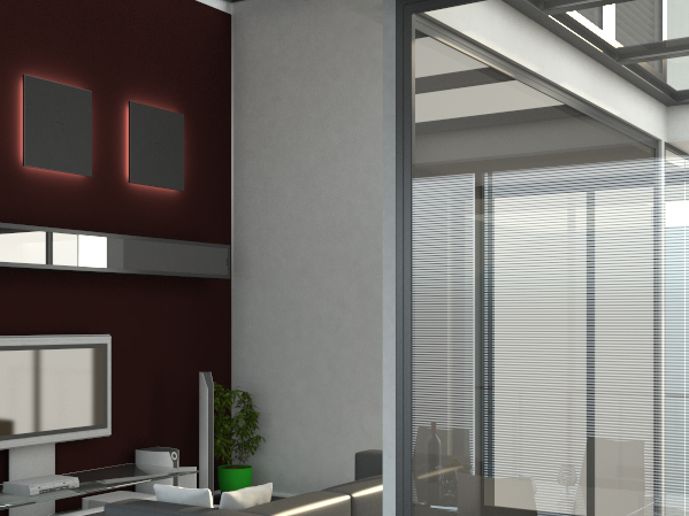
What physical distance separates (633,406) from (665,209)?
0.58 metres

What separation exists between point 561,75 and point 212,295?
6.50 meters

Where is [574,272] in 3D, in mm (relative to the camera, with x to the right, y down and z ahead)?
(699, 47, 3142)

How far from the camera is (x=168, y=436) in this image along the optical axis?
8.77m

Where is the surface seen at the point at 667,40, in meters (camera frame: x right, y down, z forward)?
(0.93, -0.63, 3.04)

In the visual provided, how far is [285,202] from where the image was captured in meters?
9.32

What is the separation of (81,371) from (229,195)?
8.53ft

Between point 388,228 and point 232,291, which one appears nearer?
point 388,228

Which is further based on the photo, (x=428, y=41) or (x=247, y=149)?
(x=247, y=149)

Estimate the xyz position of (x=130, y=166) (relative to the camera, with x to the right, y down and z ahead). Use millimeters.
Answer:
(-1771, -759, 8431)

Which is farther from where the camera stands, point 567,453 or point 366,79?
point 366,79

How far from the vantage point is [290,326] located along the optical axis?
30.2 feet

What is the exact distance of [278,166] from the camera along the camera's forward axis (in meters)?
9.37

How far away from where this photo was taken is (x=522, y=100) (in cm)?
326

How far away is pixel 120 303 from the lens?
8.34 metres

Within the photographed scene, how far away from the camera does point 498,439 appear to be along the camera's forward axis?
3.24 meters

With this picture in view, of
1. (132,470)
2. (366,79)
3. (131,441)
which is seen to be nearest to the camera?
(132,470)

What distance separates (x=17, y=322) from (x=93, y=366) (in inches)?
27.4

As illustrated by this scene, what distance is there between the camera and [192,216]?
30.1 feet

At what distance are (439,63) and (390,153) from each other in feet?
1.10

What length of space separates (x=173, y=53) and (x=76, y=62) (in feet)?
3.89

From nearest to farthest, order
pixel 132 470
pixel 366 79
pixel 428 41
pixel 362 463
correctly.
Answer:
1. pixel 428 41
2. pixel 362 463
3. pixel 132 470
4. pixel 366 79

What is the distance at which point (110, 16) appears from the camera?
8391 mm
